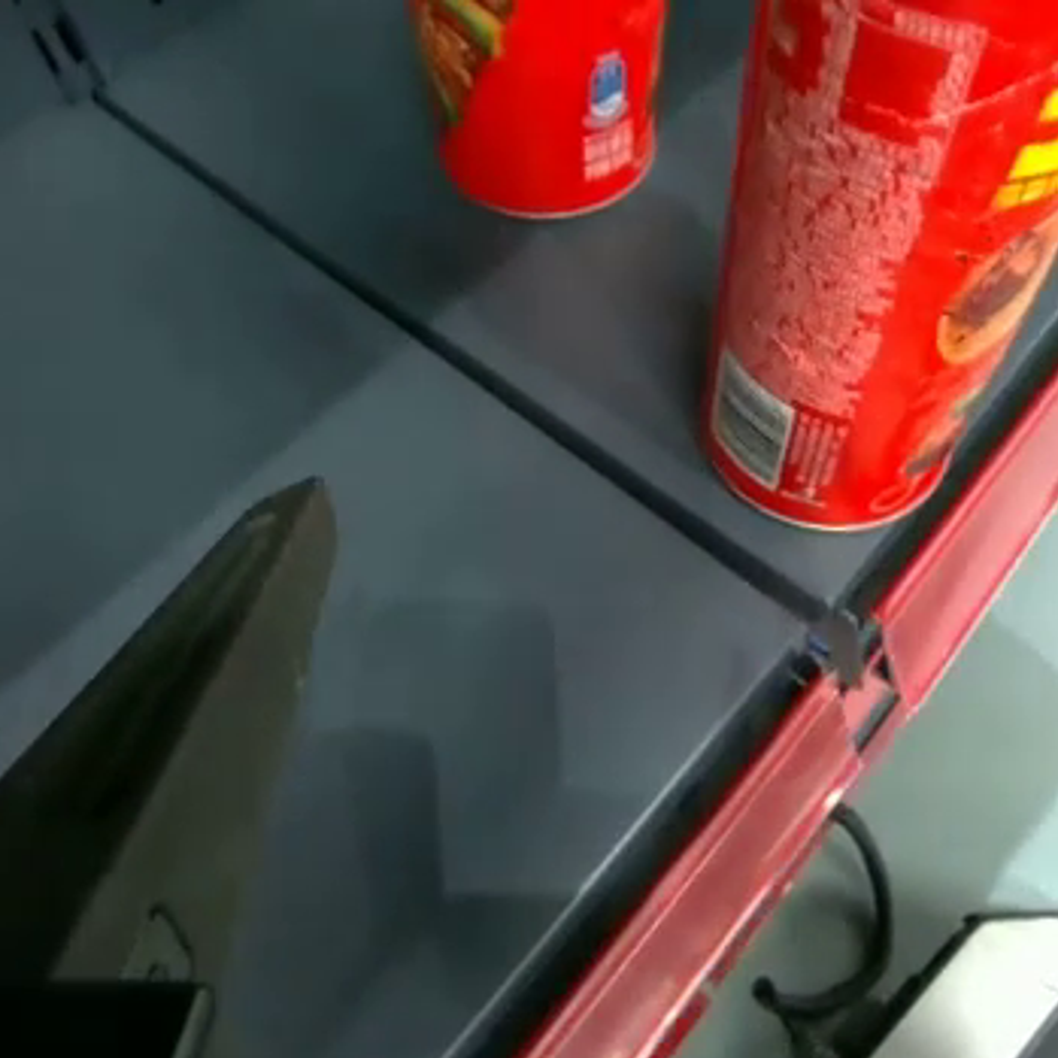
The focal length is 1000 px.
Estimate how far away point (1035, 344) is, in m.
0.28
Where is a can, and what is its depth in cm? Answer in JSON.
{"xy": [541, 65], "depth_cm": 25.0}
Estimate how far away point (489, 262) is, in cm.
29.0
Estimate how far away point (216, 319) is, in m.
0.28
